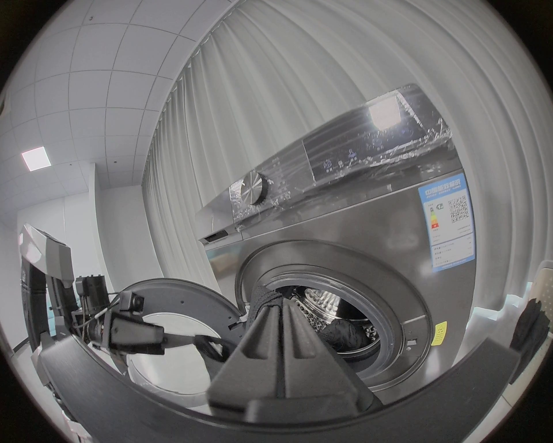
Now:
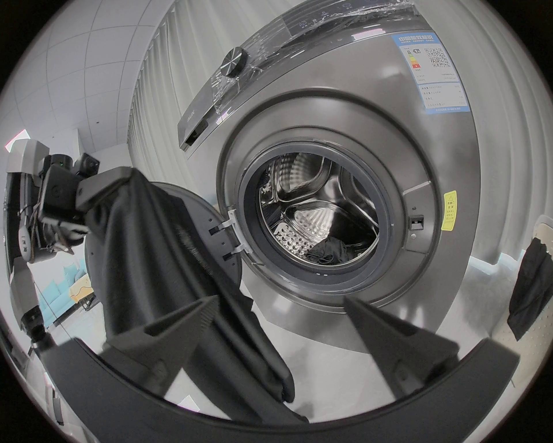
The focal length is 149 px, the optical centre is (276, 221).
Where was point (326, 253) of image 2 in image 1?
[336, 338]
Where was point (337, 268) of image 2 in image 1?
[347, 355]
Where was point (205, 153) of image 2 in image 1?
[225, 255]
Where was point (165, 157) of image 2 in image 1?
[178, 213]
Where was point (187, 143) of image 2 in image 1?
[206, 239]
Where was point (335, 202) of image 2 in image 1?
hidden
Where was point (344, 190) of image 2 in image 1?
hidden
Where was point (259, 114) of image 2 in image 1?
[278, 244]
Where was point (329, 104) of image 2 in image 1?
[345, 256]
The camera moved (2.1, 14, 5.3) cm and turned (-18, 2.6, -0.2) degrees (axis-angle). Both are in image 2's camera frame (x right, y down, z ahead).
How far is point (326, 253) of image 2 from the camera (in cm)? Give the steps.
Same point in image 1: (336, 338)
Lens distortion: too large to triangulate
Depth ≈ 44.7 cm
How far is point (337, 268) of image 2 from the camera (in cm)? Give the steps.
Same point in image 1: (347, 355)
Lens distortion: too large to triangulate
Depth ≈ 35.0 cm
